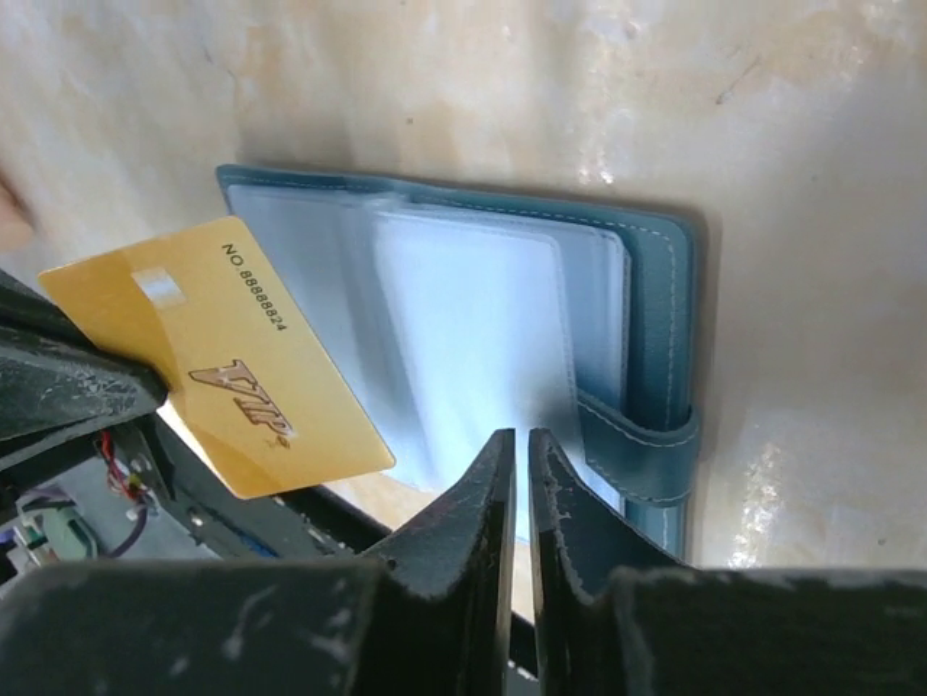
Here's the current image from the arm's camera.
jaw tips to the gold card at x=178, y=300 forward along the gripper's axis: 24 mm
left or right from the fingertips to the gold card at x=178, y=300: left
